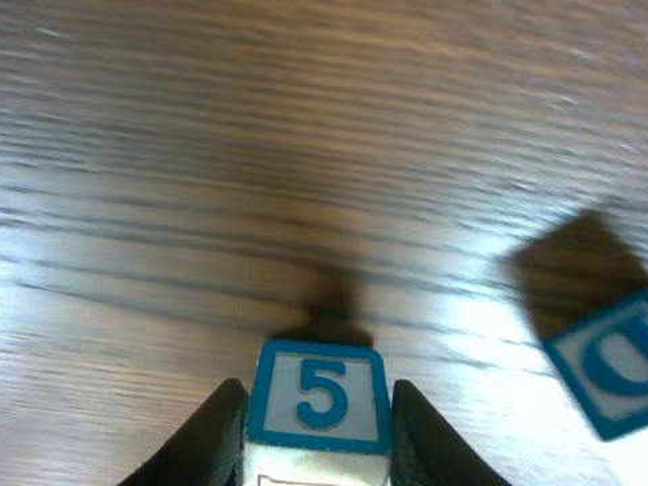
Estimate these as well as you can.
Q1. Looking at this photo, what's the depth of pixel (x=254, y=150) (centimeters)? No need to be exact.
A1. I'd estimate 8 centimeters.

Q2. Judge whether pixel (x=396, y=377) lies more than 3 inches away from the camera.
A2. Yep

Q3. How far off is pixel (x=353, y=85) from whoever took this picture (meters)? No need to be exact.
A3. 0.08 meters, roughly.

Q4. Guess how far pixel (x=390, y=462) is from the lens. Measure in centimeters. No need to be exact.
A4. The depth is 8 centimeters.

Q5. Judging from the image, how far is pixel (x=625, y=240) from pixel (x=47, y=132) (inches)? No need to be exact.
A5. Close to 5 inches.

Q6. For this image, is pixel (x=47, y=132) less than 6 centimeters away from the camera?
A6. Nope

